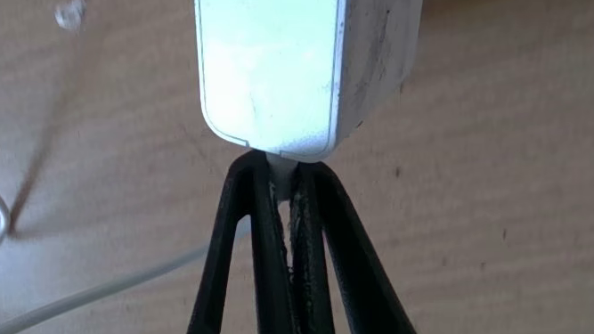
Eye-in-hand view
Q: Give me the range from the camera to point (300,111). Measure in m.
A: approx. 0.091 m
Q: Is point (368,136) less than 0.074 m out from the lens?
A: no
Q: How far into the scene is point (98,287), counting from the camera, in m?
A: approx. 0.179 m
